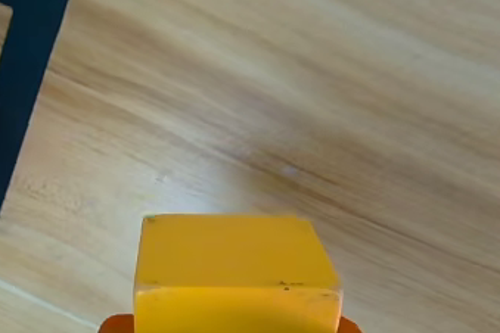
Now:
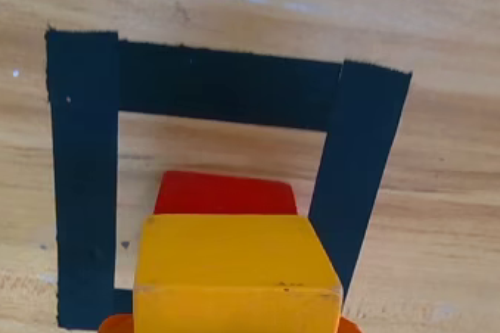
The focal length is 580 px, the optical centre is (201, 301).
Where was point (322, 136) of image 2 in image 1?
[10, 11]
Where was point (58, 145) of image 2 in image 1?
out of view
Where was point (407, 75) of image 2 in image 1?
out of view
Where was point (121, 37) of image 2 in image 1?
out of view
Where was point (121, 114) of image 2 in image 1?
out of view
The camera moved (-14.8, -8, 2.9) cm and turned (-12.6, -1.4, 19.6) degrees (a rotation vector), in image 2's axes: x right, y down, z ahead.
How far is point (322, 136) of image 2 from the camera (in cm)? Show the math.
Match in image 1: (10, 11)
Lens distortion: small
With the camera's turn undone = (10, 11) rotated by (12.6, 1.4, -19.6) degrees = (-119, -69)
Shift in x = -119 - 322 = -441 px
Pixels from centre = -119 - 201 = -320 px
Depth = (focal length × move right - pixels from centre × move ahead) / shift = (580 × (-14.8) - (-320) × 2.9) / (-441) = (-8584 - (-928)) / (-441) = -7656 / (-441) = 17.4 cm
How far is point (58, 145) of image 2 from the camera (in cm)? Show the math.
Match in image 1: out of view, so can't triangulate
Estimated depth ≈ 17.7 cm
